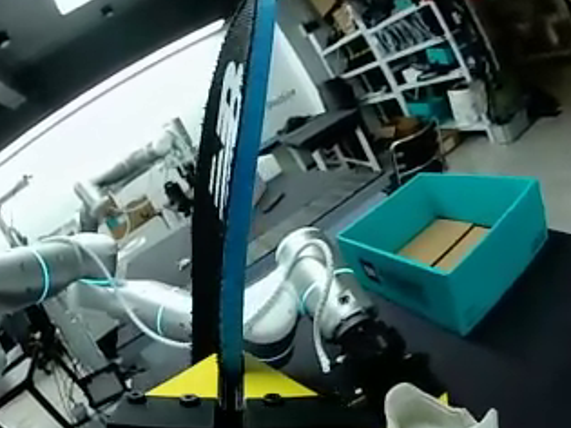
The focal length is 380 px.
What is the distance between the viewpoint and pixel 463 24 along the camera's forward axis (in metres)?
2.763

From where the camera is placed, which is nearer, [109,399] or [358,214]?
[358,214]

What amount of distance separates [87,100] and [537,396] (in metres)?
4.978

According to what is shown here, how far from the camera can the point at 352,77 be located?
15.711 ft

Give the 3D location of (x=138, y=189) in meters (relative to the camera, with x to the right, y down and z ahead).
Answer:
(-1.715, -0.292, 4.237)

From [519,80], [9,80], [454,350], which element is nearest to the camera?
[454,350]

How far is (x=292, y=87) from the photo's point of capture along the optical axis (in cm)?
487.2

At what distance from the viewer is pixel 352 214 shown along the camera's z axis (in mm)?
1534

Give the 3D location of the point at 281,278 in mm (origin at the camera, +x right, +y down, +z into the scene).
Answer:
(-5, 102, 603)

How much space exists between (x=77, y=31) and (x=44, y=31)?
0.591 meters

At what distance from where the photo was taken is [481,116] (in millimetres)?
3128

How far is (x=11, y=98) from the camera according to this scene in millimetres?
3593

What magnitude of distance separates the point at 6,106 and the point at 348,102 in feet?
14.429

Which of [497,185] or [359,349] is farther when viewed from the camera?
[497,185]

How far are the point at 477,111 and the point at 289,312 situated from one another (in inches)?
130.18

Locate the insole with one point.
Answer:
(227,189)

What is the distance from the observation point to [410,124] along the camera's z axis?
4.039m

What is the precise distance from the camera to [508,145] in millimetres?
2954
